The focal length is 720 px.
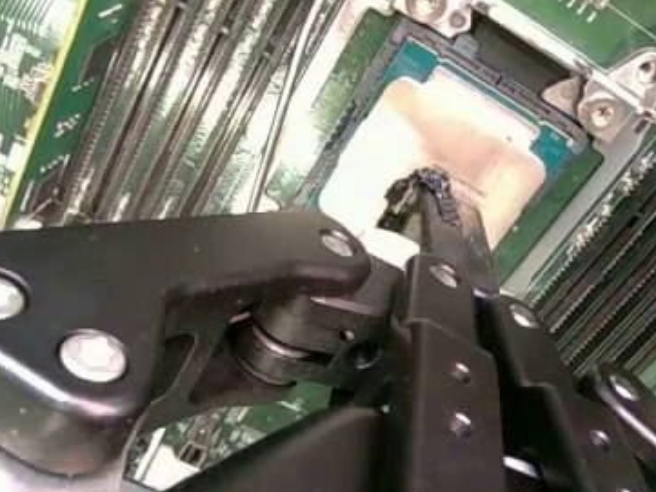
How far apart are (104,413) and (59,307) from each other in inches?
0.55

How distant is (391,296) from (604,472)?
0.046 m

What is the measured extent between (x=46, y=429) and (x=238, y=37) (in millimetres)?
115

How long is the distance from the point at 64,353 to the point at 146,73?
11.0 centimetres

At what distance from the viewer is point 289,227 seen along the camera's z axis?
0.114 m

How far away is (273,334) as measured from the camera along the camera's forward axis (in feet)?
0.365

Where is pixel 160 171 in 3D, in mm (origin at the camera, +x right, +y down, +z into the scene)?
(-40, -18, 180)

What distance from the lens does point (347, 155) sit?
16.8 cm

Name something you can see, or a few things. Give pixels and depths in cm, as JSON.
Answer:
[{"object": "cpu", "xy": [478, 142], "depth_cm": 16.3}]

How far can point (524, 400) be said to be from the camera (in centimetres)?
10.5

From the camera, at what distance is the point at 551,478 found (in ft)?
0.300

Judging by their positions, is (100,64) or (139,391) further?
(100,64)

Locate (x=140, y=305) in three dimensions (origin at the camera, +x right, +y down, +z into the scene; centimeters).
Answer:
(-2.1, 0.7, 8.3)

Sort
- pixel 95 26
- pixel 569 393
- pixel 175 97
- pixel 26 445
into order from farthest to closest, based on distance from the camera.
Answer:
pixel 175 97 → pixel 95 26 → pixel 569 393 → pixel 26 445

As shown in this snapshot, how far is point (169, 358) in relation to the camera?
0.100 meters

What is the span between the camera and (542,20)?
0.156 metres

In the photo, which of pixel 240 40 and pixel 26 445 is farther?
pixel 240 40

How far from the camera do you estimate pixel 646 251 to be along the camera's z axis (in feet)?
0.575
